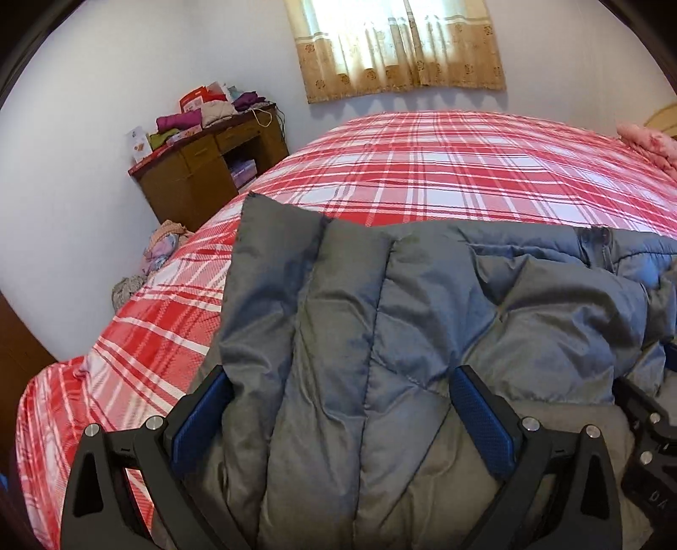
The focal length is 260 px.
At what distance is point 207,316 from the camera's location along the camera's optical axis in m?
0.194

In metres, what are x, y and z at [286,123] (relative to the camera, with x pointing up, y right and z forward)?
(1.353, -0.431, 1.739)

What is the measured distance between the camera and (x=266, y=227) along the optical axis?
122 millimetres

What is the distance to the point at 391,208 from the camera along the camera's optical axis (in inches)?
9.89

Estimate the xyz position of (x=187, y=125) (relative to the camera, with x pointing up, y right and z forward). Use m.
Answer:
(0.999, -0.913, 1.122)

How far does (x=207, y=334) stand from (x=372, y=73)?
6.202 feet

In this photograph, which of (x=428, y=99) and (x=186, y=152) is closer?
(x=186, y=152)

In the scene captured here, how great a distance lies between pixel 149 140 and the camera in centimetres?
105.2

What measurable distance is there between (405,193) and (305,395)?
24.7 cm

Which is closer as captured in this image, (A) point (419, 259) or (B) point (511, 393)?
(B) point (511, 393)

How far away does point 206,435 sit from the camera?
0.239 feet

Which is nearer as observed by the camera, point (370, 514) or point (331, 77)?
point (370, 514)

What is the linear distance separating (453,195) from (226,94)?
2083 mm

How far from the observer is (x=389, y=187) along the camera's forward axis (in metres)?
0.289

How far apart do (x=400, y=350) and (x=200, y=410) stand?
0.250 ft

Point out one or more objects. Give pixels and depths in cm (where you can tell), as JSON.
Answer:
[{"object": "curtained window", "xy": [402, 42]}, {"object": "grey quilted puffer jacket", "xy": [423, 322], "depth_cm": 10.2}, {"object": "wooden desk", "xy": [203, 169], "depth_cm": 116.9}]

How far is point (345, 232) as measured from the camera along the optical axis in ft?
0.415

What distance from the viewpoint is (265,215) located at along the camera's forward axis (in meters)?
0.125
